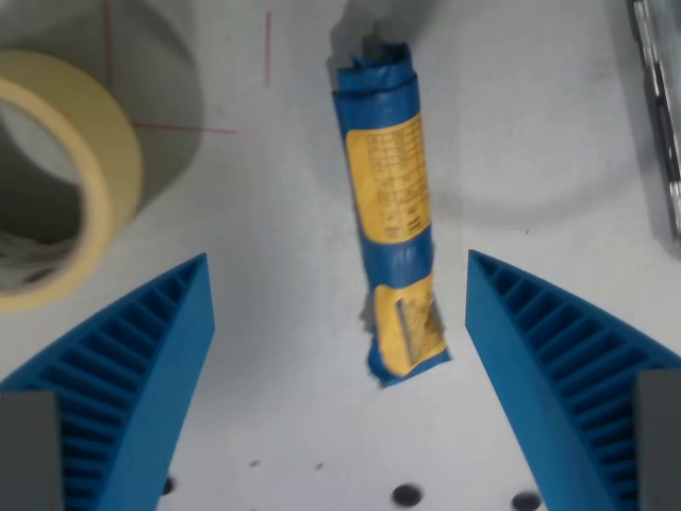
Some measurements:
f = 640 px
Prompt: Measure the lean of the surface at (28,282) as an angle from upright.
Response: 6°.

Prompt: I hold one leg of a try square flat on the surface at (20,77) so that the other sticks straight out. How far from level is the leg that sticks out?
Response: 0°.

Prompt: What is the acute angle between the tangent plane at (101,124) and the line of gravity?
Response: 0°.

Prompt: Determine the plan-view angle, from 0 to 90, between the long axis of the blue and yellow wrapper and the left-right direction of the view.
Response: 80°.

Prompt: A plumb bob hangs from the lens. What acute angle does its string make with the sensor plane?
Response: 66°.

